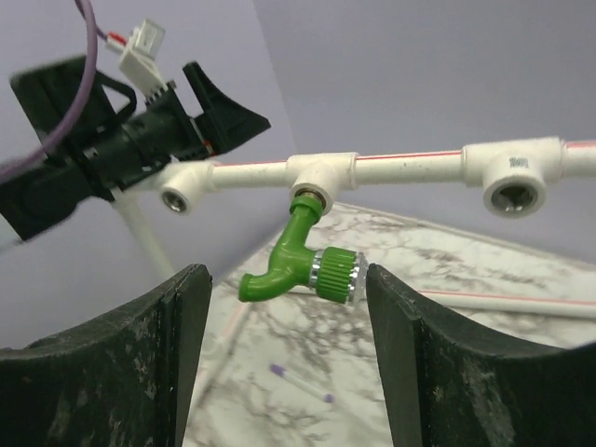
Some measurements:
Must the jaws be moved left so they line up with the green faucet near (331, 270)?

no

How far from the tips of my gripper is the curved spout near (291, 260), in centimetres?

around 10.4 cm

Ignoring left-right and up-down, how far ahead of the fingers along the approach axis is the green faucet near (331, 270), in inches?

around 2.0 in

